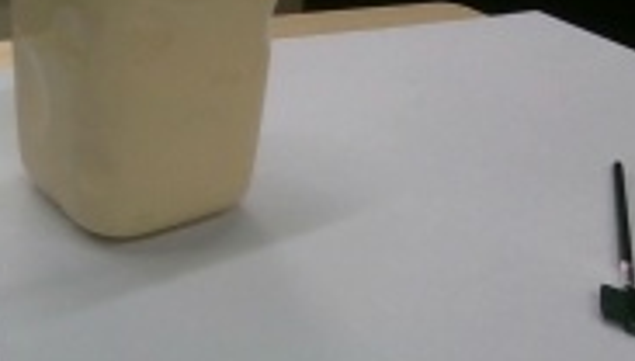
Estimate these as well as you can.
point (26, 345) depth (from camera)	239 mm.
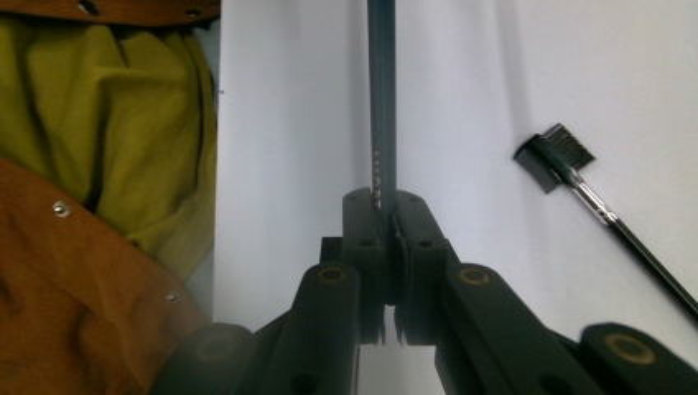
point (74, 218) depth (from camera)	237 mm.
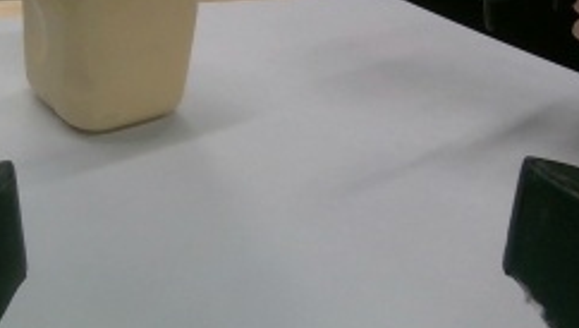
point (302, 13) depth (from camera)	577 mm.
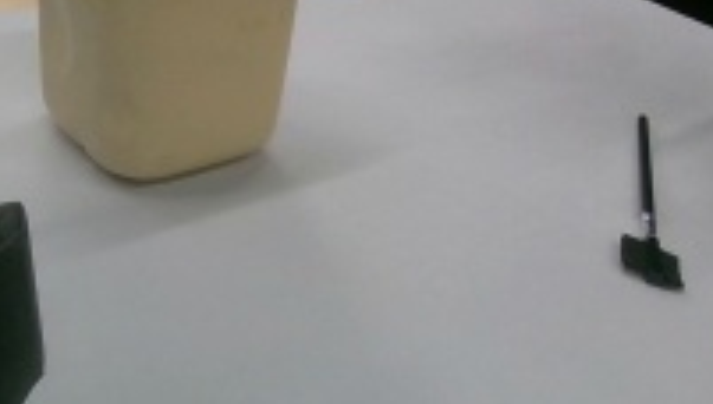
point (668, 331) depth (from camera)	288 mm.
